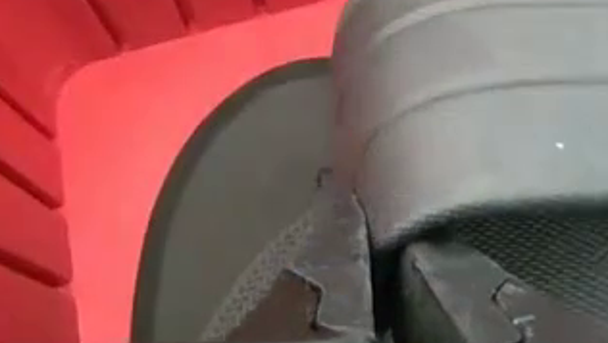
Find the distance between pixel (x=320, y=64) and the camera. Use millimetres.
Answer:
252
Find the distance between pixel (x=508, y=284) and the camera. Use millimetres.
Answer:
73
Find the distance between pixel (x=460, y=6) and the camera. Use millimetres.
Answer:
111
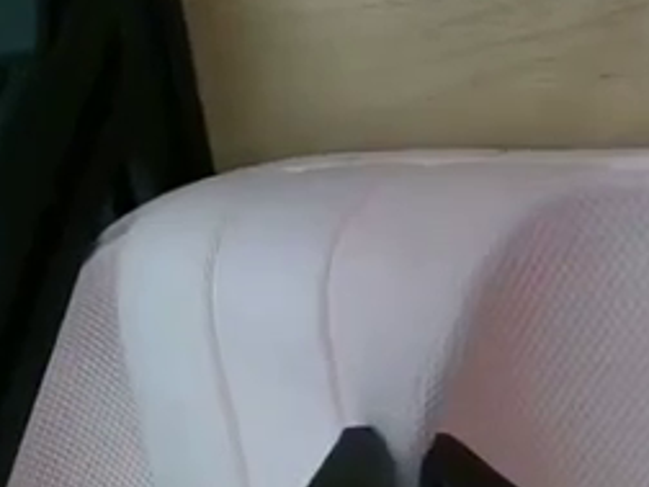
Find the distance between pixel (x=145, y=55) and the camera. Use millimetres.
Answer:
158
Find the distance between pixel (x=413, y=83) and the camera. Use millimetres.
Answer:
158
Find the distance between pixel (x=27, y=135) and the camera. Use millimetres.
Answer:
137
